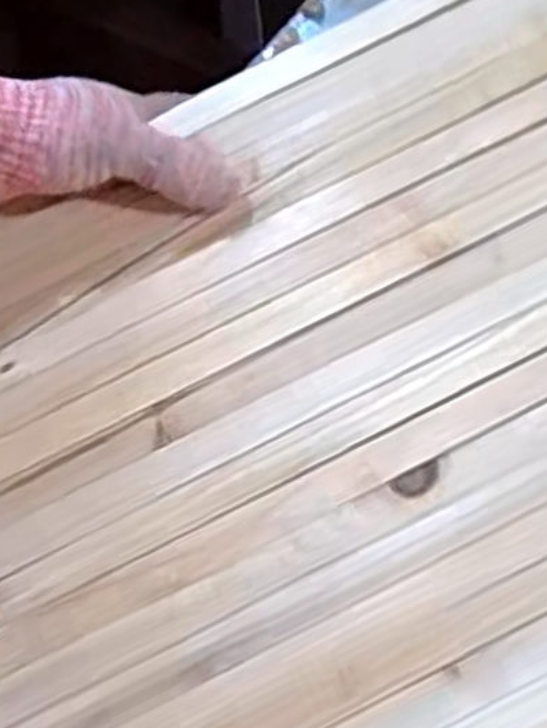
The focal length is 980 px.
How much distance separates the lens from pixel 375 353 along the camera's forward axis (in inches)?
17.58

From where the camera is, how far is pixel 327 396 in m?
0.445

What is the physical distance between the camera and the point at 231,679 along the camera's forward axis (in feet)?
1.398

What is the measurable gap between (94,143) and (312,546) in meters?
0.198

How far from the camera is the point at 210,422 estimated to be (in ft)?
1.465

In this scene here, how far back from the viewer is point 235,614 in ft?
1.414

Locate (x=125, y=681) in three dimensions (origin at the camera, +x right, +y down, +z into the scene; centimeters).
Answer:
(-5.9, 12.5, 43.0)

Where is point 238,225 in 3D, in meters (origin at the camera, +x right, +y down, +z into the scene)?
(-0.016, -0.066, 0.462)

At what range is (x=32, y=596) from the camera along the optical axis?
43.8 cm

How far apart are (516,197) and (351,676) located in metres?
0.220

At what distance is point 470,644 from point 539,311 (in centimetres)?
14.3

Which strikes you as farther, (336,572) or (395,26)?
(395,26)

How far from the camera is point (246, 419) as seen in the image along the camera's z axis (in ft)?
1.461

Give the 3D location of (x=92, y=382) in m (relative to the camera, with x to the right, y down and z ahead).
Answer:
(-0.081, 0.006, 0.453)

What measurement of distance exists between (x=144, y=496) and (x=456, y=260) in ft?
0.571

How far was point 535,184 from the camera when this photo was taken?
452 millimetres

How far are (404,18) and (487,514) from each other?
24.1 cm

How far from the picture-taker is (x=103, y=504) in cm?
44.4

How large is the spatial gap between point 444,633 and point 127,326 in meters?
0.189
